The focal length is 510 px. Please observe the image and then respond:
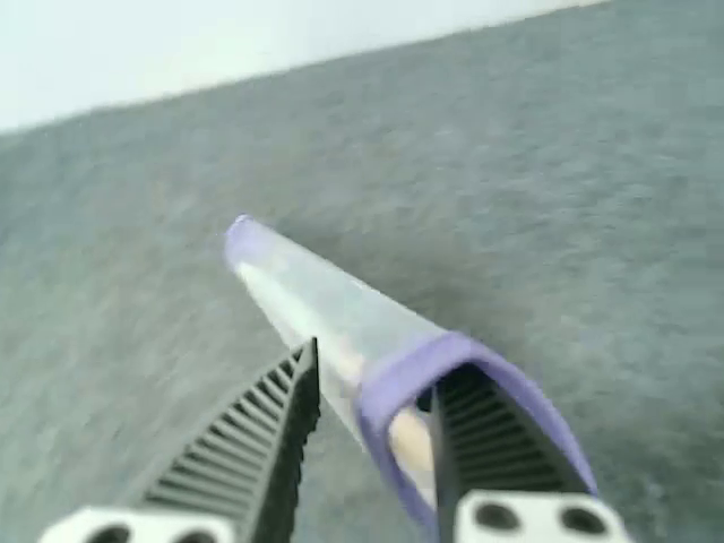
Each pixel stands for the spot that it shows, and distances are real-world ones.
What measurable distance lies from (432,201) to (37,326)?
0.29 m

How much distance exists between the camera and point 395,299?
0.34 metres

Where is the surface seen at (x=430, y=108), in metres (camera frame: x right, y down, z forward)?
(0.057, -0.135, 0.419)

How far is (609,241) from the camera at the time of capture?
1.179 ft

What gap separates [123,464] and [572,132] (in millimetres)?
392

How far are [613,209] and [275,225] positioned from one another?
0.24 m

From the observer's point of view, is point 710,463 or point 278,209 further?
point 278,209

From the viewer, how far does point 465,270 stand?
353mm

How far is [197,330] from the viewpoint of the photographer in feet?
1.11

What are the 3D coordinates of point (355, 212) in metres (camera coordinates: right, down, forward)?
(-0.003, -0.045, 0.377)

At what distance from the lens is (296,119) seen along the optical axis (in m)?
0.42

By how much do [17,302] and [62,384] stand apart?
7.4 cm

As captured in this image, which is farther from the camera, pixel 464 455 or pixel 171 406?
pixel 171 406

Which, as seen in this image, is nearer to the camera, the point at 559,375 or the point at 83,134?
the point at 559,375

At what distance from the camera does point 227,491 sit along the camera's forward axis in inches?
3.22

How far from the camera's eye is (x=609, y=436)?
0.30 meters

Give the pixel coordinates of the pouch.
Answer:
(341, 311)

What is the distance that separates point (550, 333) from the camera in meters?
0.33
